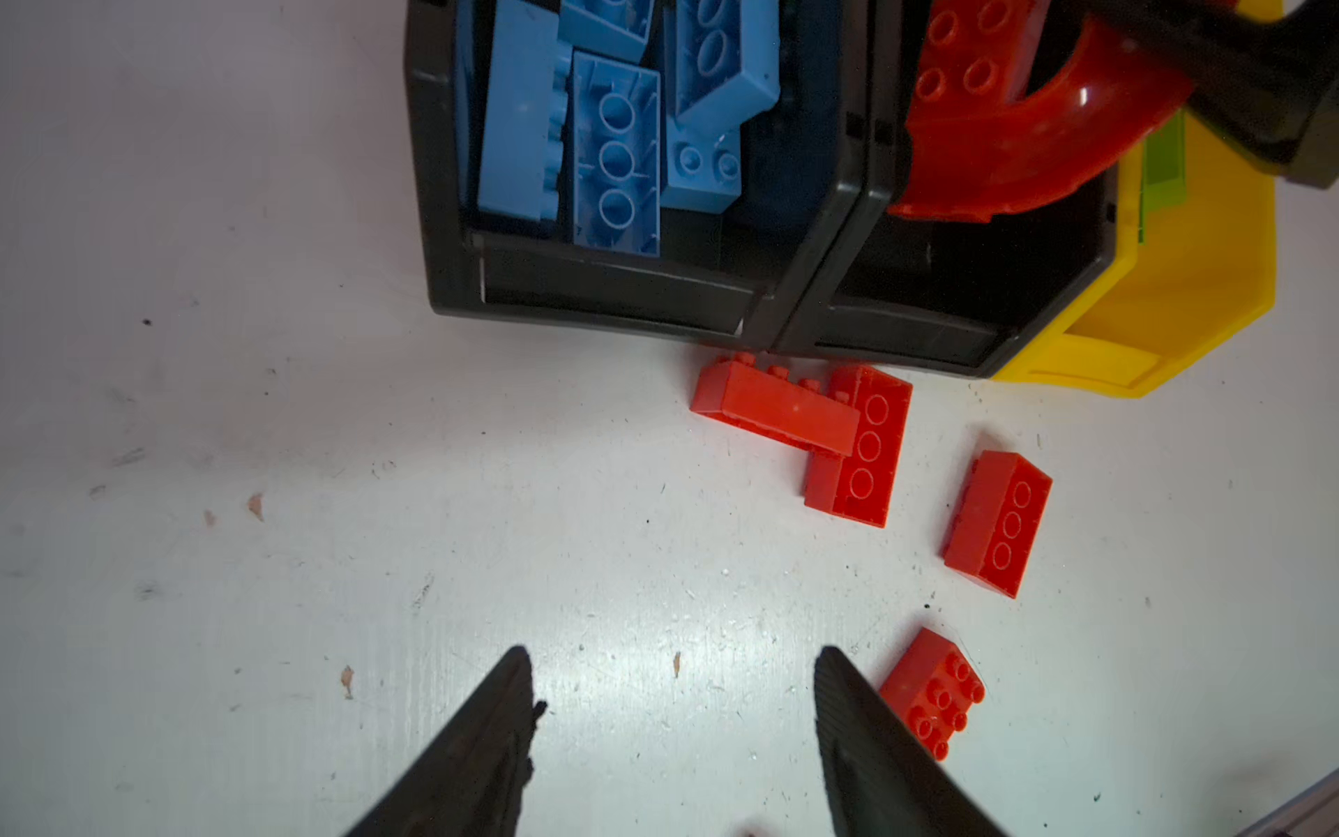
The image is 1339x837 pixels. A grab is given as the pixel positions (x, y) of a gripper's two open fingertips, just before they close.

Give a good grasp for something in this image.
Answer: [[984, 601], [985, 437]]

